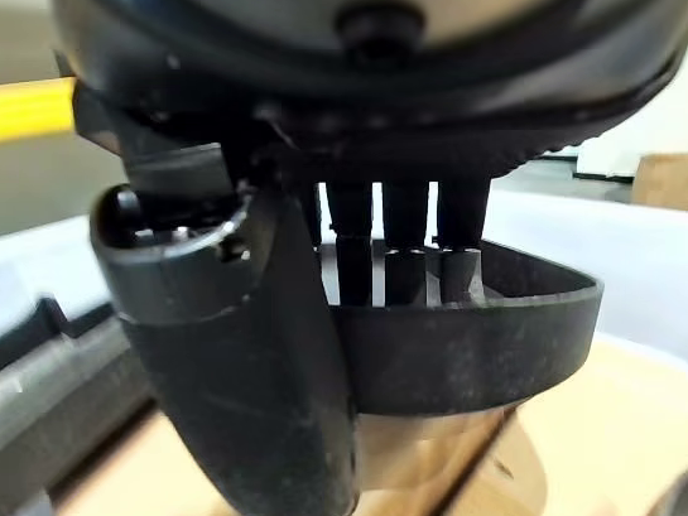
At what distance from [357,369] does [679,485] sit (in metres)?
0.123

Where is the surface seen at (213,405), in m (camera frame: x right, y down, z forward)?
(-0.022, 0.026, 0.066)

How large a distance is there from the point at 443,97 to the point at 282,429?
0.061m

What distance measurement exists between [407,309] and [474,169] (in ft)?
0.094

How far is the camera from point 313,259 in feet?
0.224

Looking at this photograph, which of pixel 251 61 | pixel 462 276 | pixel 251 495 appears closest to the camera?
pixel 251 61

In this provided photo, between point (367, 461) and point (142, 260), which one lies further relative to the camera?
point (367, 461)

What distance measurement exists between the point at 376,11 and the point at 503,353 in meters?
0.062

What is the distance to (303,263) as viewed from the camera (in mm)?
66

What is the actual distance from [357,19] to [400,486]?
0.431 ft

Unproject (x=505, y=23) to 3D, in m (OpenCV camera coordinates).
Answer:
(0.020, -0.028, 0.047)

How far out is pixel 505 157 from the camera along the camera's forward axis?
65 millimetres

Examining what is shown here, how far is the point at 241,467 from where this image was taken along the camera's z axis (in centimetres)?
7.0

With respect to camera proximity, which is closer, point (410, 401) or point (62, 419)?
point (410, 401)

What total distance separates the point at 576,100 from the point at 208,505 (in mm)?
166

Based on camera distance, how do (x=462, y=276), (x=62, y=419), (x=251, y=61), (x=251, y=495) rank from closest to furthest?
(x=251, y=61) < (x=251, y=495) < (x=462, y=276) < (x=62, y=419)

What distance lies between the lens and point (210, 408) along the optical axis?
6.6 centimetres

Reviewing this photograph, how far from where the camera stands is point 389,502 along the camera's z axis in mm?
122

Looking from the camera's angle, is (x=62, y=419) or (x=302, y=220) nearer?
(x=302, y=220)

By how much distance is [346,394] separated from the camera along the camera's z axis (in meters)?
0.073

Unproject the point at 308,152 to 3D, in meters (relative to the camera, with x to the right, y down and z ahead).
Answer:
(-0.005, -0.017, 0.063)

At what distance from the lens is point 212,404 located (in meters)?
0.066

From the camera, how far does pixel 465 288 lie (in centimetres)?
11.6
